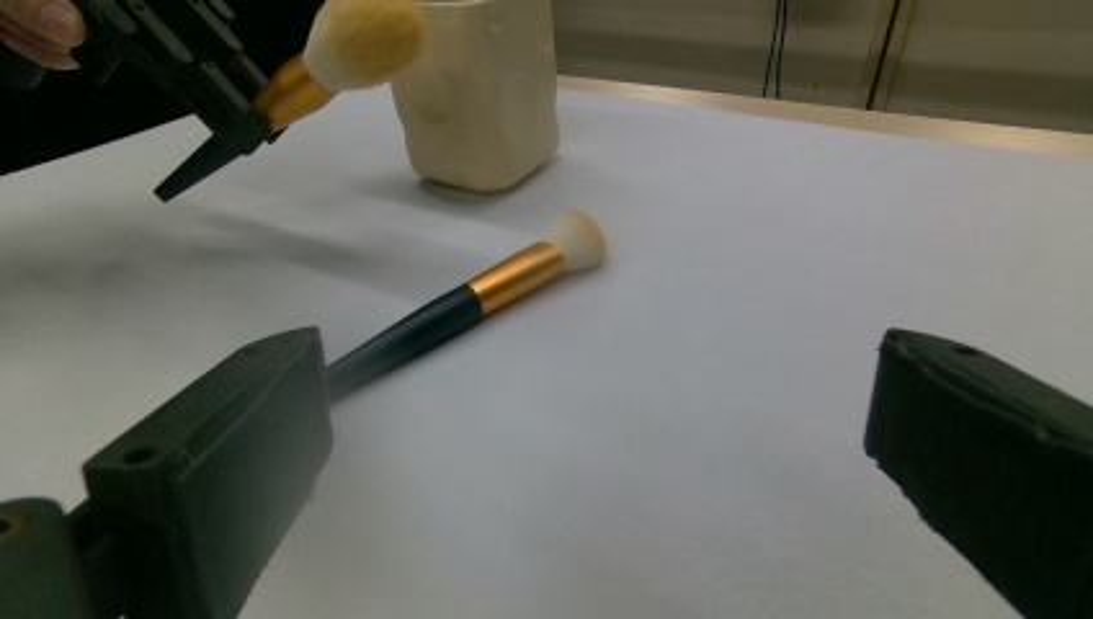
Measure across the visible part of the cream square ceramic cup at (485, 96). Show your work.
Actual size ≈ 9.5 cm
Edges: (395, 96), (555, 96)
Size in pixels = 555 - 395 = 160 px
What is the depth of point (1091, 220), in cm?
26.5
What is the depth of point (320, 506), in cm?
18.1
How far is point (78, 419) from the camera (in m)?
0.22
